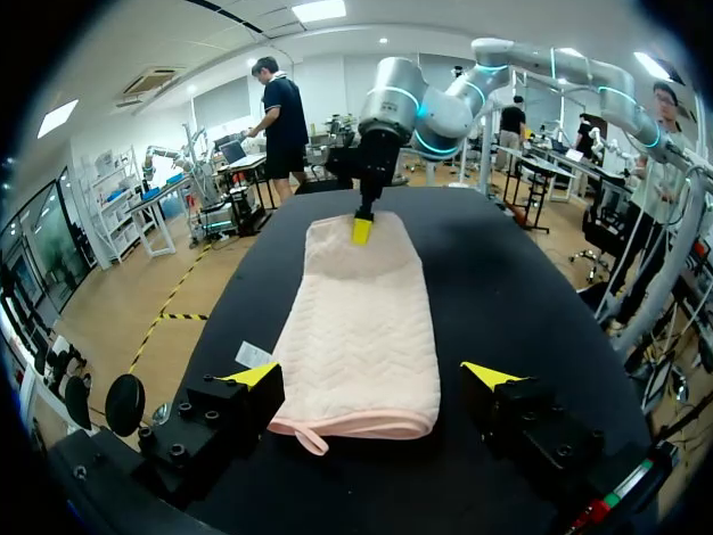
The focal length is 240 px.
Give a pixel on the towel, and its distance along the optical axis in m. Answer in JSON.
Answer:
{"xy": [358, 323], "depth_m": 0.319}

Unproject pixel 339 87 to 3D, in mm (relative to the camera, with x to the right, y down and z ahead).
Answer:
(-299, -2877, 3052)

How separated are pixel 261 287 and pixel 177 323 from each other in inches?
55.72

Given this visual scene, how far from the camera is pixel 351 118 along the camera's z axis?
2.95 metres

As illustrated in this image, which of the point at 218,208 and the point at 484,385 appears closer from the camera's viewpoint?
the point at 484,385

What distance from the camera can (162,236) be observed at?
2469mm

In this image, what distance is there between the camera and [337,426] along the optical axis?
187 millimetres

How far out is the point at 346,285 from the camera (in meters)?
0.37

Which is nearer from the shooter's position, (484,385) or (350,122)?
(484,385)

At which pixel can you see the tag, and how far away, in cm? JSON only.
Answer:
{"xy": [253, 355], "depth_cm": 28.5}

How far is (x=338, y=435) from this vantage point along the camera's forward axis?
189 millimetres

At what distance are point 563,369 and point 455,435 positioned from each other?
18.3cm

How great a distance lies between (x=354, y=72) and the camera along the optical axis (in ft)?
9.64

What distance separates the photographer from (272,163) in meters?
1.64

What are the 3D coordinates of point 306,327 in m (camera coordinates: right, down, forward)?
(-0.069, 0.082, 0.322)

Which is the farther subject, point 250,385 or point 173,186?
point 173,186

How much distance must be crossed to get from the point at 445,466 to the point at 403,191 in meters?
0.72

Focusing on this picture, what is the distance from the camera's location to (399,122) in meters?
0.33

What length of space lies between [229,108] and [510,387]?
484.3 centimetres
